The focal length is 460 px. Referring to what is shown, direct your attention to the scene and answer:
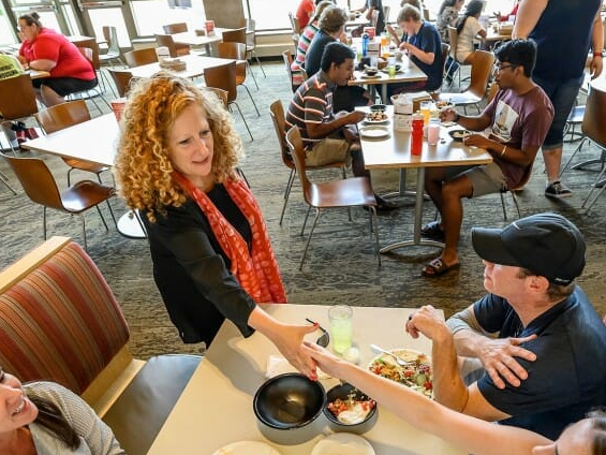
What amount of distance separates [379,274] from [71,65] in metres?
4.94

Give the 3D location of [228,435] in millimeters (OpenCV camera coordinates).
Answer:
(-199, 588, 1276)

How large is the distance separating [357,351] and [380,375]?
0.46 ft

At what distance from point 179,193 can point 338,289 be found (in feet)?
5.76

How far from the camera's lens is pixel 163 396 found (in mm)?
1889

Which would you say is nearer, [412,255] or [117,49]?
[412,255]

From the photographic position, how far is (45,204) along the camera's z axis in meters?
3.54

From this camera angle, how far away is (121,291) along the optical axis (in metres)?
3.54

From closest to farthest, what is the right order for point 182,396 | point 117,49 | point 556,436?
point 556,436 → point 182,396 → point 117,49

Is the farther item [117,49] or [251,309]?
[117,49]

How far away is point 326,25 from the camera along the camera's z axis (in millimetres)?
4705

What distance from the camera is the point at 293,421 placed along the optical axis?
130 cm

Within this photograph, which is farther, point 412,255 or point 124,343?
point 412,255

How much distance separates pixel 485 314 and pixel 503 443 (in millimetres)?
671

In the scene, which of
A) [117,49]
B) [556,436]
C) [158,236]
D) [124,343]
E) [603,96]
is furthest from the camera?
[117,49]

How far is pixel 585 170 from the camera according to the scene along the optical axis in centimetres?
446

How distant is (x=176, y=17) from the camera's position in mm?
9964

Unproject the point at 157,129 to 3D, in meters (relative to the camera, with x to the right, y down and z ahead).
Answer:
(-0.45, -0.30, 1.64)

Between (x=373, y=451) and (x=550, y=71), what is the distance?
11.6 ft

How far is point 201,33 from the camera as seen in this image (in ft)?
25.9

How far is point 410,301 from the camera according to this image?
118 inches

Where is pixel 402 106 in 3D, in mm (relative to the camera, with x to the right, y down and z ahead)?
(763, -870, 3402)

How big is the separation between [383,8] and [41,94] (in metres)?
5.56
